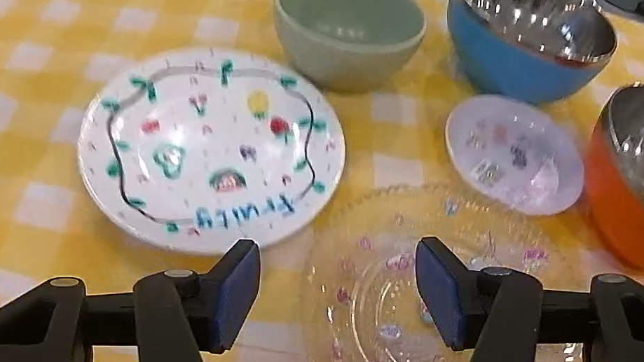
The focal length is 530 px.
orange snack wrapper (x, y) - Not in view.
small pale plate (x, y) - (514,152)
green bowl (x, y) - (349,26)
true width of the white fruit-pattern plate at (212,149) - 0.146 m.
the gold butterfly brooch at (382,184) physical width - Not in frame.
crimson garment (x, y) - No crimson garment in view.
